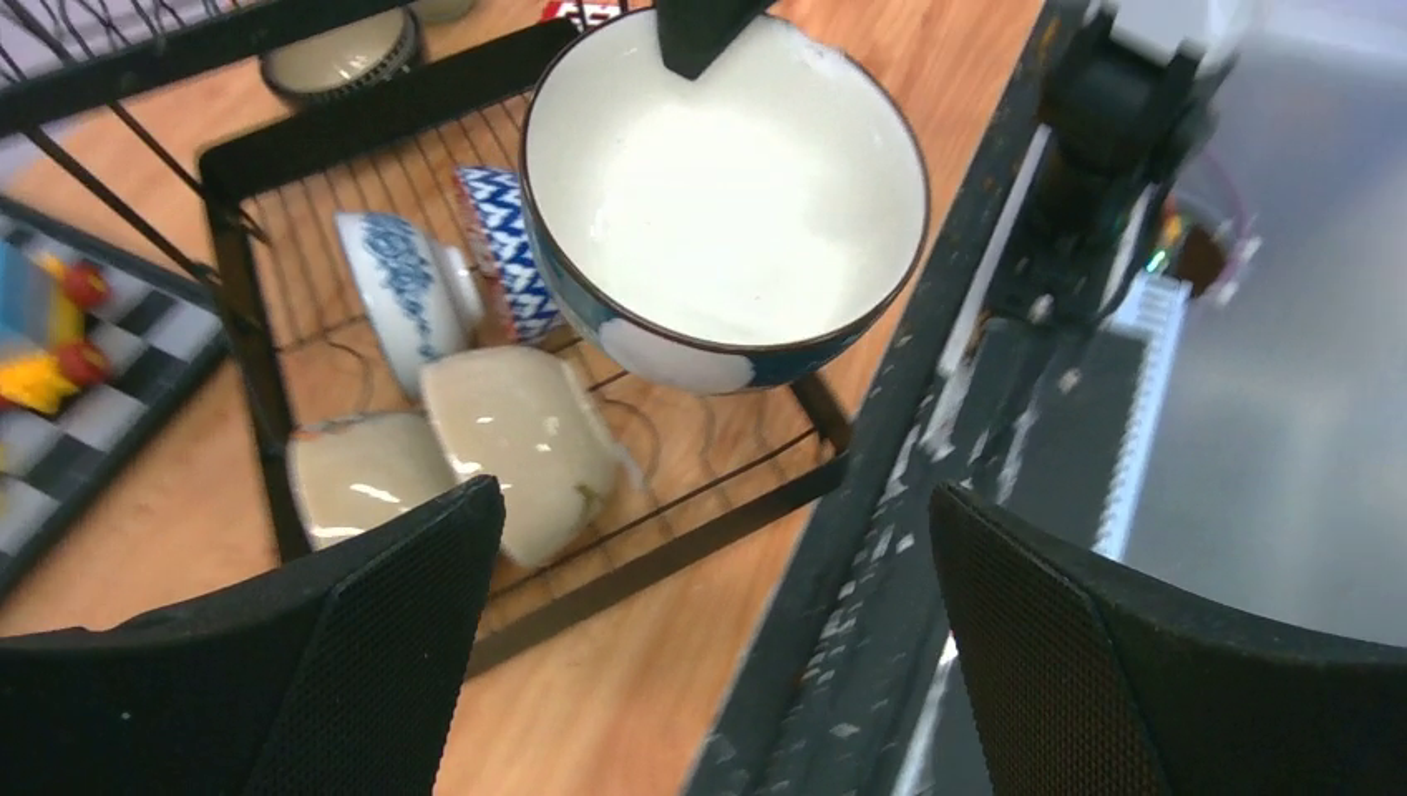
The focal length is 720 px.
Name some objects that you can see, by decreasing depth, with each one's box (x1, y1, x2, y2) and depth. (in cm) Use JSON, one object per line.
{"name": "small round bowl", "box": [260, 8, 425, 106], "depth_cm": 51.7}
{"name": "checkered cloth", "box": [0, 216, 222, 577], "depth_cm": 47.7}
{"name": "colorful toy", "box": [0, 244, 110, 415], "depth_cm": 44.0}
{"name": "black dish rack", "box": [199, 20, 850, 675], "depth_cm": 40.9}
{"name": "blue and white cup", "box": [456, 167, 562, 345], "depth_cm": 39.8}
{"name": "beige cup", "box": [420, 347, 619, 567], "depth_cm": 32.3}
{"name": "beige cup", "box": [289, 413, 456, 551], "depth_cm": 31.2}
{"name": "small round bowl", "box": [519, 8, 929, 395], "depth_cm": 23.7}

